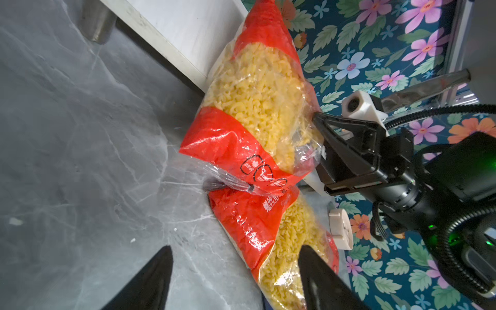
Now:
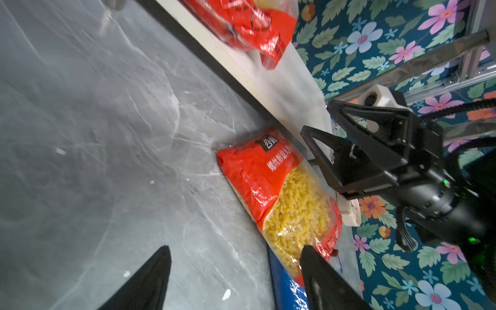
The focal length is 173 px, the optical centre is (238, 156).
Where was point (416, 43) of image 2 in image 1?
[400, 72]
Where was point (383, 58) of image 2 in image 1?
[370, 84]
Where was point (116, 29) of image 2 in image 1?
[98, 65]
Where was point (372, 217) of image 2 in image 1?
[364, 238]
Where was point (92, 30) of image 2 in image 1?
[69, 68]
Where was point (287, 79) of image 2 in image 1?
hidden
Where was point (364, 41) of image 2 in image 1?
[353, 68]
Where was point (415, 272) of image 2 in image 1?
[407, 297]
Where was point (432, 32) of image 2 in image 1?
[414, 63]
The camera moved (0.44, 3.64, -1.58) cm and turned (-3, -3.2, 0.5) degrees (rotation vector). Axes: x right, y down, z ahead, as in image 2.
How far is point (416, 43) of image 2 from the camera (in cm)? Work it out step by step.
Same point in image 1: (400, 72)
Lens distortion: small, but non-square pixels can throw off triangulation
Depth by eye ≈ 50.1 cm
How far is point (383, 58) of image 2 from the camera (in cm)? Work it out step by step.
Same point in image 1: (370, 84)
Lens distortion: small, but non-square pixels can throw off triangulation
Depth by eye ≈ 54.8 cm
